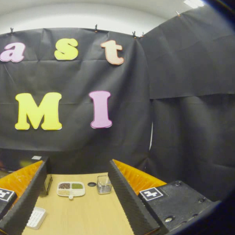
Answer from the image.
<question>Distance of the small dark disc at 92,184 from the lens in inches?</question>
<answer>26.4 inches.</answer>
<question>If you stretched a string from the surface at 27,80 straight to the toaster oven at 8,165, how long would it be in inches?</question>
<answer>28.0 inches.</answer>
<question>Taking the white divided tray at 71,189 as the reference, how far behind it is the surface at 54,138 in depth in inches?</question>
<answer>8.8 inches.</answer>
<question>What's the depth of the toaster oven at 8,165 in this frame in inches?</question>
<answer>16.1 inches.</answer>
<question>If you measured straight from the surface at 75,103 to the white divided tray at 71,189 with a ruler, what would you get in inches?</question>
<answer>26.1 inches.</answer>
